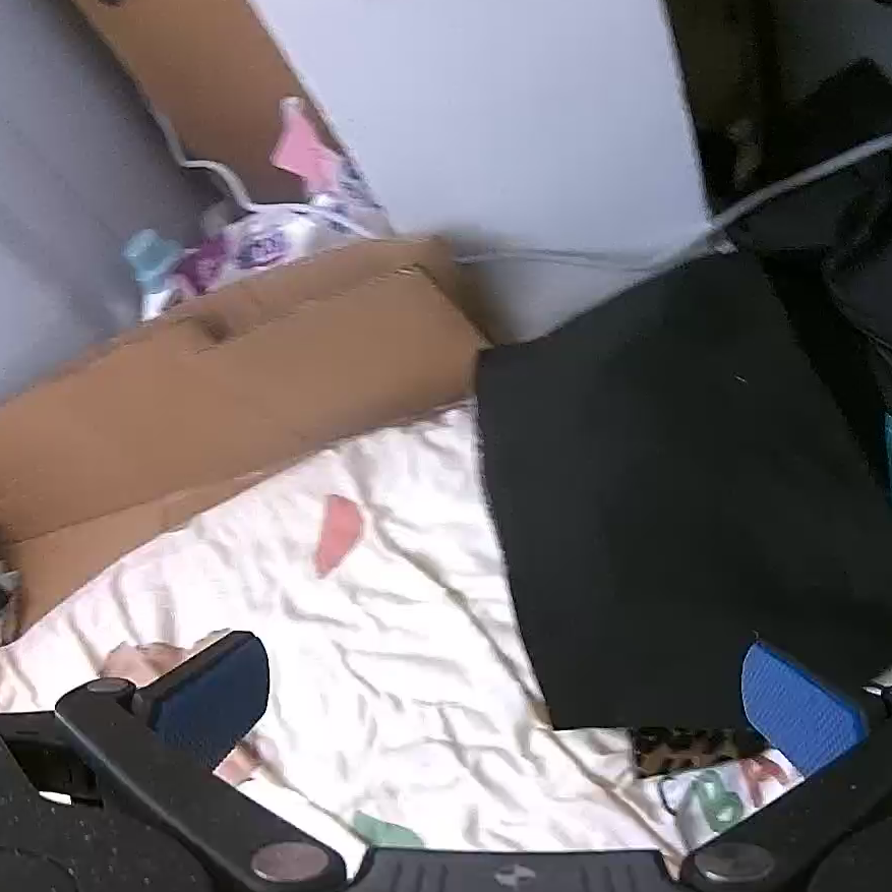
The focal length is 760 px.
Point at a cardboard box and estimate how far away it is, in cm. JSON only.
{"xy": [270, 368], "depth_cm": 60.5}
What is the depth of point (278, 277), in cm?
58.4
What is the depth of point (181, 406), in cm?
66.6
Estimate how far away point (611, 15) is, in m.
0.427
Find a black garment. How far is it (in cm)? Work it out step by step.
Position in the image: (688, 501)
Endpoints: (506, 566), (858, 444)
Span in pixels = √((858 - 506)² + (566 - 444)²) = 373 px
Physical span ≈ 26.1 cm
Distance from the camera = focal length · physical span / span in pixels = 760 · 26.1 / 373 = 53.2 cm
